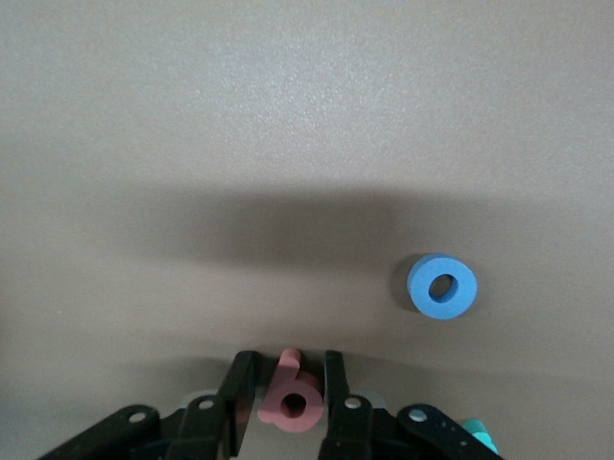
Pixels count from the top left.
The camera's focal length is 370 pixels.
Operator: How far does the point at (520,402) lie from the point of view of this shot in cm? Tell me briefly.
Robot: The distance between the lens and the point at (520,402) is 15.7 centimetres.
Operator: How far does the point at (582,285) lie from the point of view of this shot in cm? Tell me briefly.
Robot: The distance between the lens and the point at (582,285) is 14.6 centimetres.
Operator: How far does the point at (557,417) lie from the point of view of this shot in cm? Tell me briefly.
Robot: The distance between the lens and the point at (557,417) is 15.7 centimetres.
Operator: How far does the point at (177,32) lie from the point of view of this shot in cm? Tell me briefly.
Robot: The distance between the lens and the point at (177,32) is 13.3 centimetres.
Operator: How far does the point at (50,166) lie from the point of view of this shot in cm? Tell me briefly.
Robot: The distance between the lens and the point at (50,166) is 14.4 centimetres.
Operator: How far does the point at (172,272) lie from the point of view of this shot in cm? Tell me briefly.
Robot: The distance between the lens and the point at (172,272) is 15.1 centimetres.
